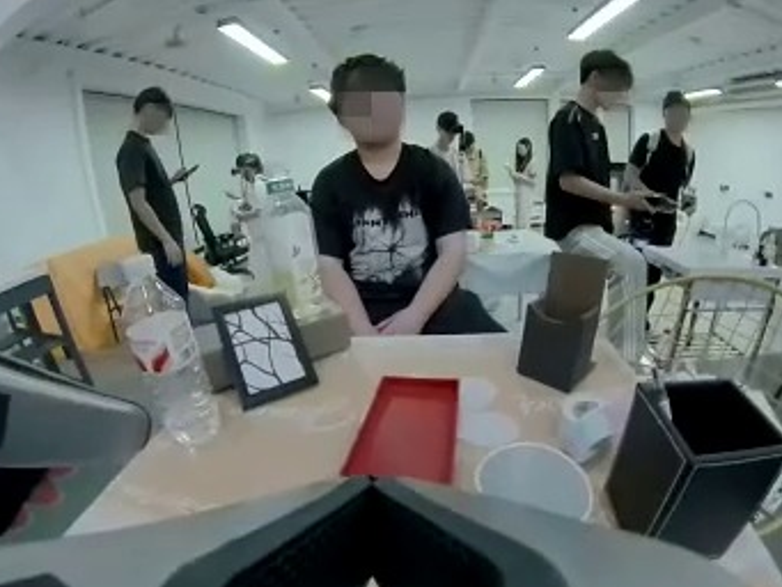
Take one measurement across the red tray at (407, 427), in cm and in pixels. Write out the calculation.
Real size ≈ 10.9 cm
Opposite edges: (360, 424), (458, 432)
Apparent size = √((458 − 360)² + (432 − 424)²) = 98 px
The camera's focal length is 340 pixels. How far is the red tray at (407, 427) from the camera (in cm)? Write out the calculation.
Distance from the camera = focal length × real size / apparent size = 340 × 10.9 / 98 = 37.8 cm
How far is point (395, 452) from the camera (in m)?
0.334
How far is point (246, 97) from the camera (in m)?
4.731
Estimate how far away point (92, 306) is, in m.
2.524
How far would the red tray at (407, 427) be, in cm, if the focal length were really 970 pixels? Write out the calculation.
Distance from the camera = focal length × real size / apparent size = 970 × 10.9 / 98 = 107.9 cm
